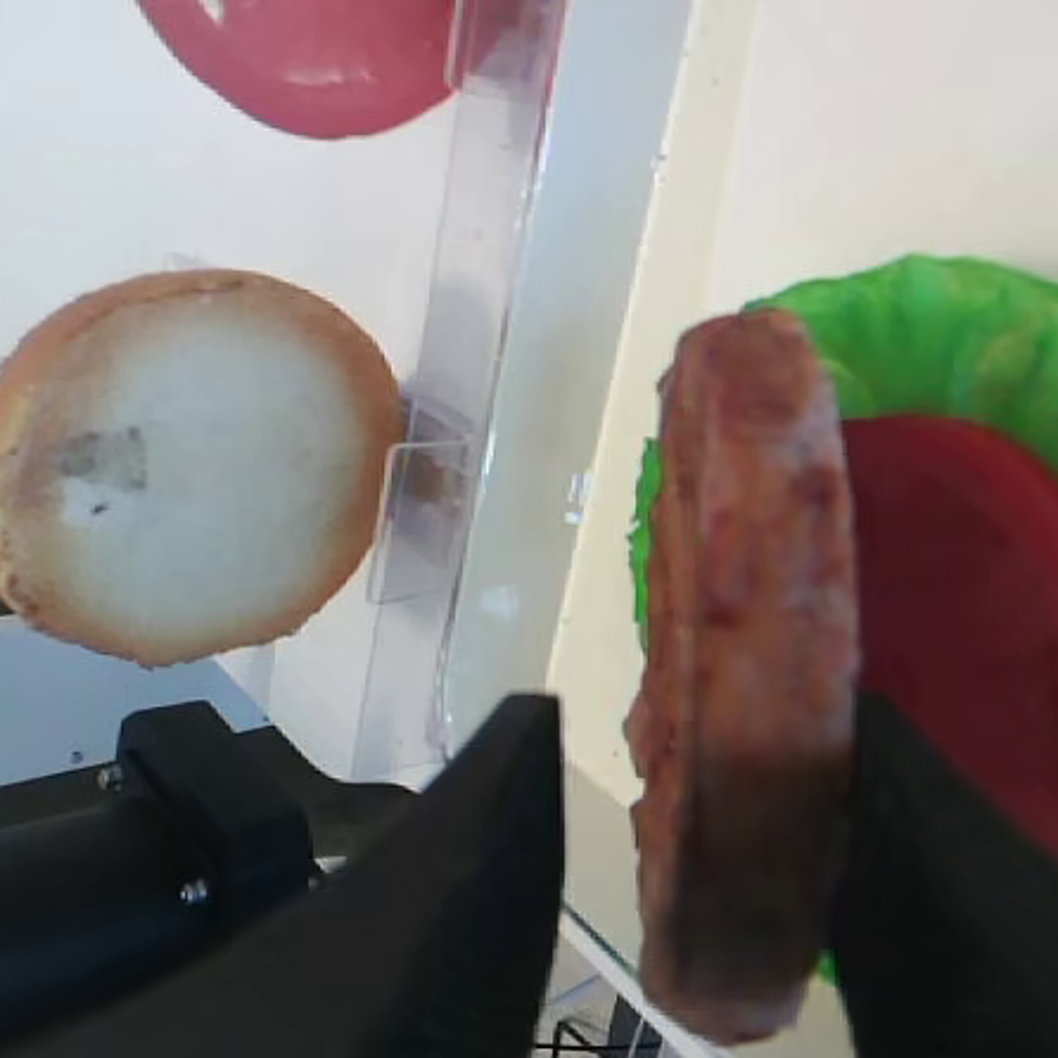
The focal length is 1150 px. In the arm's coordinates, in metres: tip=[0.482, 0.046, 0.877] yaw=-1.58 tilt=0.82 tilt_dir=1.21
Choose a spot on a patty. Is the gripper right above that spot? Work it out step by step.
Patty: pixel (746, 691)
Spot straight below the gripper: (960, 683)
Error right in the picture ≈ 0.011 m (as if seen from straight overhead; perspective puts the point's pixel left of the landing spot)
Error up in the picture ≈ 0.011 m
Picture right, in the arm's axes = (cos(yaw), sin(yaw)) = (cos(-1.58), sin(-1.58)) = (-0.009, -1.000)
Picture up, in the arm's axes = (-sin(yaw), cos(yaw)) = (1.000, -0.009)
Move = error right * picture right + error up * picture up = 0.011 * (-0.009, -1.000) + 0.011 * (1.000, -0.009) = (0.011, -0.011) m
Target = tip + move = (0.482, 0.046) + (0.011, -0.011) = (0.493, 0.035) m
Distance to move = sqrt(0.011^2 + (-0.011)^2) = 0.016 m
Lined up (within 0.02 m)? 0.016 < 0.02, so yes
